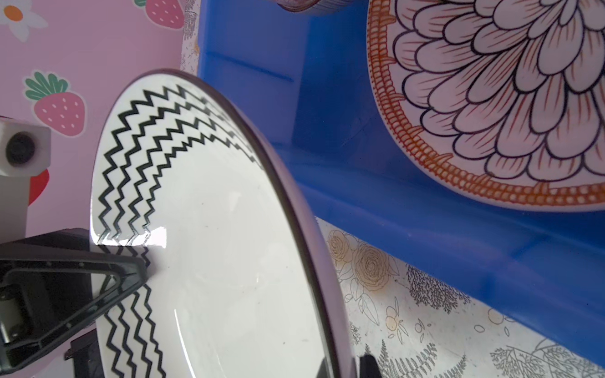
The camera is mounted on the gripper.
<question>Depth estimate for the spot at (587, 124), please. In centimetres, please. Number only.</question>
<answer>12</answer>
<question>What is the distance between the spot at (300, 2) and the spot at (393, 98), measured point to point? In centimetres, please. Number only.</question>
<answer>9</answer>
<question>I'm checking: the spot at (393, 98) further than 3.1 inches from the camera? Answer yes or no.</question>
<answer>Yes</answer>
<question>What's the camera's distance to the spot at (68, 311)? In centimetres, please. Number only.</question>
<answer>22</answer>
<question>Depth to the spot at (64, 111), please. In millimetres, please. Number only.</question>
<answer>586</answer>
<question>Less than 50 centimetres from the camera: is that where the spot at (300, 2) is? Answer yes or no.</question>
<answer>Yes</answer>
